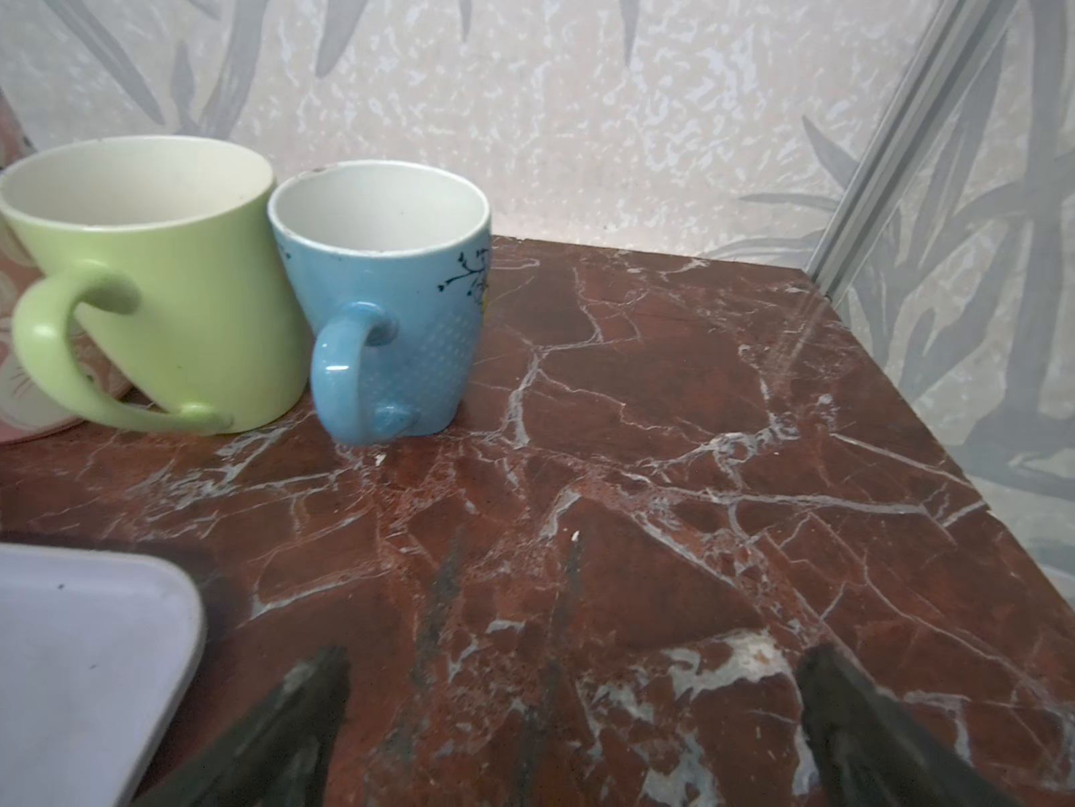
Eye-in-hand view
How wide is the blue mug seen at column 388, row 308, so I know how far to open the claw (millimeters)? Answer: 70
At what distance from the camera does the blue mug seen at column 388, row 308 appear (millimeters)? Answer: 164
